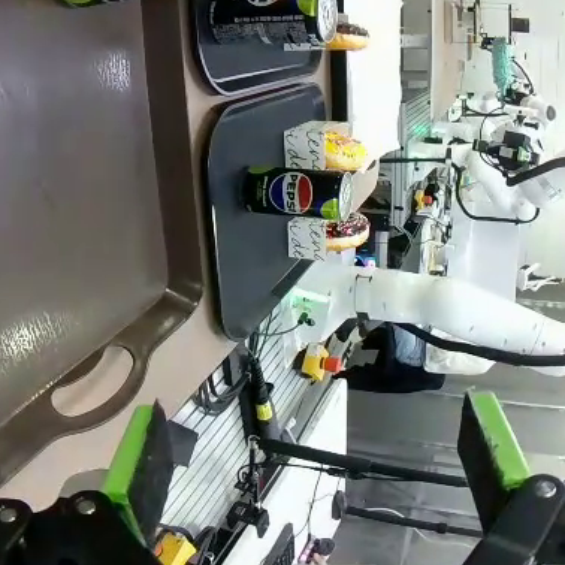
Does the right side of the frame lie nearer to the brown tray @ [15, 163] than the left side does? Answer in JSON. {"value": "no"}
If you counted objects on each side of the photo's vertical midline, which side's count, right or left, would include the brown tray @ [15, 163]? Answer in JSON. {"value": "left"}
